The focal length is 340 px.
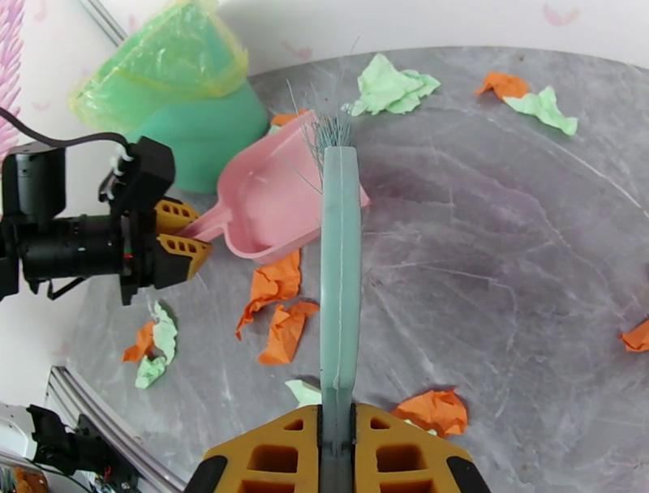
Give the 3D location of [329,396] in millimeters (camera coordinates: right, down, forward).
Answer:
(-1, 36, 78)

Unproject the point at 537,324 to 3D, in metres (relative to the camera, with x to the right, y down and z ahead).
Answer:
(0.182, 0.069, 0.259)

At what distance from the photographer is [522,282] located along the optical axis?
0.282 metres

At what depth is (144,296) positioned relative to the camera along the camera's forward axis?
0.471 meters

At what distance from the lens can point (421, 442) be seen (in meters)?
0.069

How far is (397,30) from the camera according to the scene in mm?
486

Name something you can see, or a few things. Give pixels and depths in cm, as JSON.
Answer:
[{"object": "dustpan", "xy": [263, 203], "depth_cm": 34.2}, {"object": "brush", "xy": [339, 259], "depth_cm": 7.7}]

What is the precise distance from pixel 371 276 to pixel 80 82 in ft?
2.479

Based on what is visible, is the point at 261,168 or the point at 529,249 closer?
the point at 529,249

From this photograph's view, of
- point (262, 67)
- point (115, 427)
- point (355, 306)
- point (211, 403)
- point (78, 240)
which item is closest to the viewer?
point (355, 306)

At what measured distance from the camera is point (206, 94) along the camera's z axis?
1.273 ft

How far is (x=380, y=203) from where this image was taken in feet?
1.258

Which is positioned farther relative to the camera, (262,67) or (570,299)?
(262,67)

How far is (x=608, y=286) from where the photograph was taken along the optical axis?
24.1 cm

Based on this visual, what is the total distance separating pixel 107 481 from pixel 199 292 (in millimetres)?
356

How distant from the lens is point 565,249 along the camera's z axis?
0.277 meters

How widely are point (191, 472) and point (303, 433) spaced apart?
0.362m

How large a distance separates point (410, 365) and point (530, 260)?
15.2 cm
